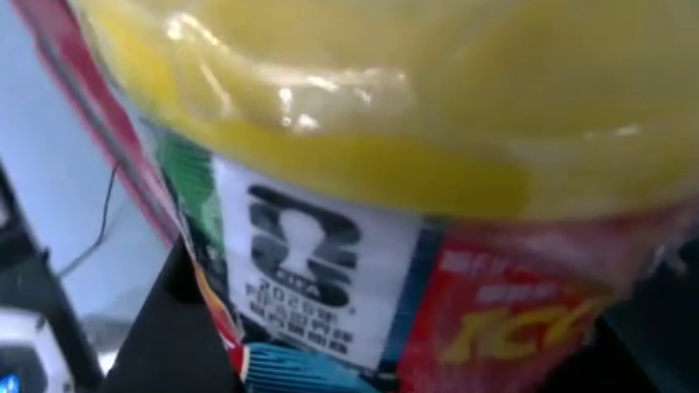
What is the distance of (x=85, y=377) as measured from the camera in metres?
0.415

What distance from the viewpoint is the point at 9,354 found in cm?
41.7

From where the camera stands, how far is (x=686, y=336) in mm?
285

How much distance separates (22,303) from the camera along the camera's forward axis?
448 millimetres

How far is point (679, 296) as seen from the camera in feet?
0.961
